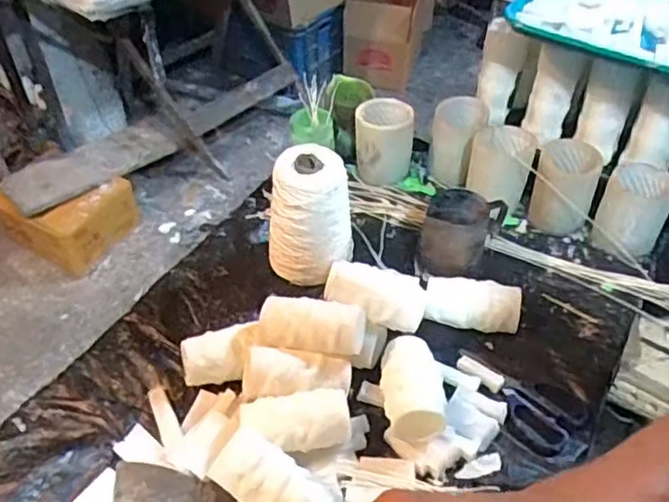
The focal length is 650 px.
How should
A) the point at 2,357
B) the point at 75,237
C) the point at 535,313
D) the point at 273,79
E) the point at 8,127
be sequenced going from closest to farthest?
the point at 535,313, the point at 2,357, the point at 75,237, the point at 8,127, the point at 273,79

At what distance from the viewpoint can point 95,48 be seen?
2.46 meters

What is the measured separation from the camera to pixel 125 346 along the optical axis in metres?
0.87

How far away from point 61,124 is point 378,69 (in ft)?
4.21

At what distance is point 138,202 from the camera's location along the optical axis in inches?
89.33

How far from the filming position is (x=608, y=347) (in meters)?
0.85

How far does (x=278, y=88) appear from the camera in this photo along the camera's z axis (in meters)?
2.72

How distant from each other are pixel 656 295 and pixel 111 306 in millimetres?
1512

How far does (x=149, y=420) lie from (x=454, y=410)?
363mm

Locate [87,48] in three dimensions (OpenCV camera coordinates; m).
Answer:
(-0.919, -0.753, 2.431)

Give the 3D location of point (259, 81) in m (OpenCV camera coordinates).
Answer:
(-0.299, -0.675, 2.608)

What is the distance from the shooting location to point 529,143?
3.218ft

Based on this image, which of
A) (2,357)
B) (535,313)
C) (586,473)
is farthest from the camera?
(2,357)

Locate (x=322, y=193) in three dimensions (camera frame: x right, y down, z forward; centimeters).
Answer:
(-1.5, -7.2, 82.3)

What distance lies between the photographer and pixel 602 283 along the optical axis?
2.990 ft

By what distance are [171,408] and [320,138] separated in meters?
0.49

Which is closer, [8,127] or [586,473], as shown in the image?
[586,473]

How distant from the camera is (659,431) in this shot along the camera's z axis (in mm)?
319

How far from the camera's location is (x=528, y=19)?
88.6cm

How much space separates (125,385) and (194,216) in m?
1.52

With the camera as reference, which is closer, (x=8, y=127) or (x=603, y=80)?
(x=603, y=80)

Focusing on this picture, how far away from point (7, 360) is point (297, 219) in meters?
1.32

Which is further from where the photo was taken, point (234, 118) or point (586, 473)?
point (234, 118)
